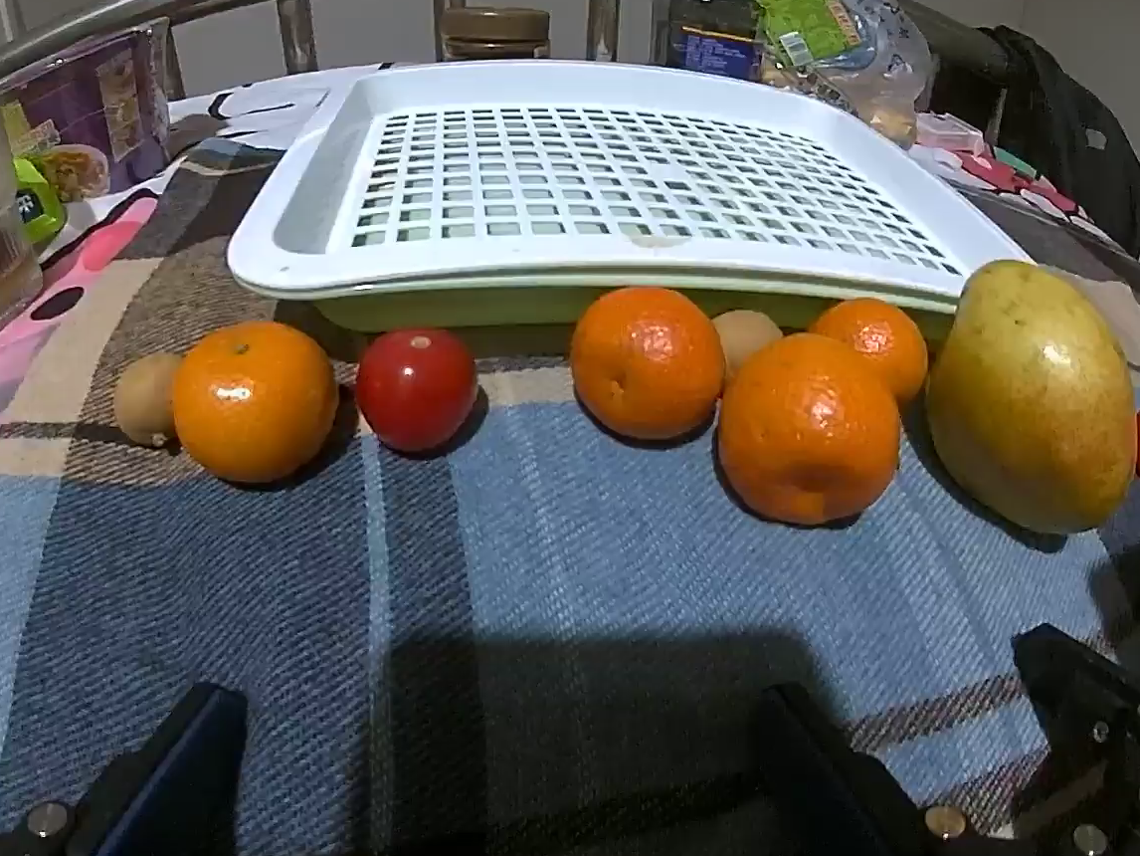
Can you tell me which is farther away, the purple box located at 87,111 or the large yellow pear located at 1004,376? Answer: the purple box
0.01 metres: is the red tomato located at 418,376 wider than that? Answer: yes
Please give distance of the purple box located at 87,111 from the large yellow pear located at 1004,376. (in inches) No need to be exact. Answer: approx. 17 inches
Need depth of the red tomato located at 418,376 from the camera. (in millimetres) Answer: approx. 133 millimetres
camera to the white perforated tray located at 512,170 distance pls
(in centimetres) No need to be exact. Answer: approx. 23 centimetres
